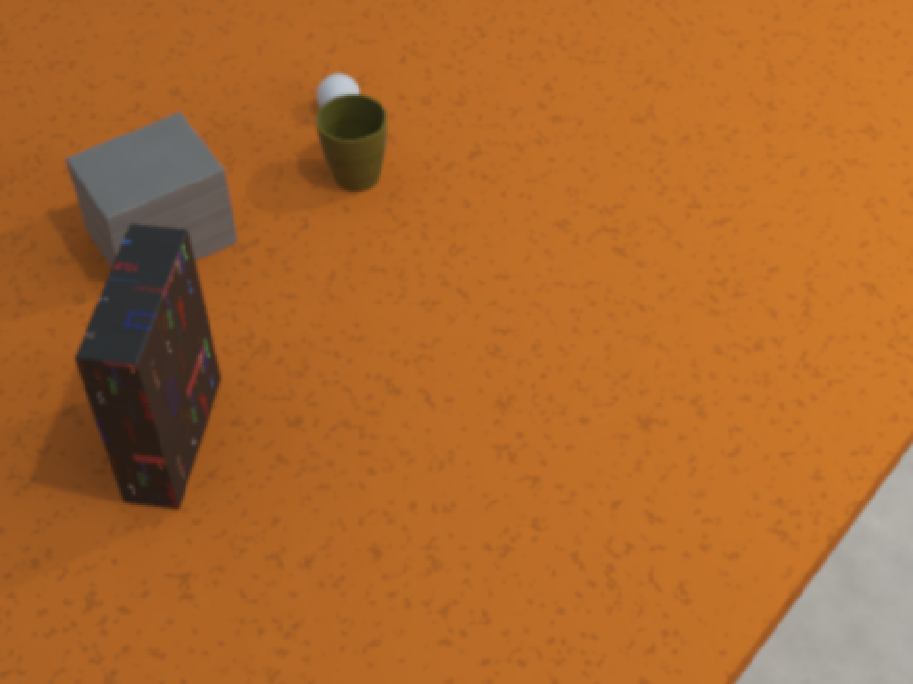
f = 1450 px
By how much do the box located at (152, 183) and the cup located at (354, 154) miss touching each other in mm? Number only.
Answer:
70
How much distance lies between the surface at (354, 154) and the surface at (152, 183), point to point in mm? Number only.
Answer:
128
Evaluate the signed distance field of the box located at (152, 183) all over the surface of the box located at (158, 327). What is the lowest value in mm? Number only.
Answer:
73
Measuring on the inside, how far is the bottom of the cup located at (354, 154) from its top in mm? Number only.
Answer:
46
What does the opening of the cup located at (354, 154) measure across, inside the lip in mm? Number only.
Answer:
42
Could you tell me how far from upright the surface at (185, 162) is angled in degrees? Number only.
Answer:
90
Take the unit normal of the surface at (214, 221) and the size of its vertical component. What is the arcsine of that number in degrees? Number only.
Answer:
0
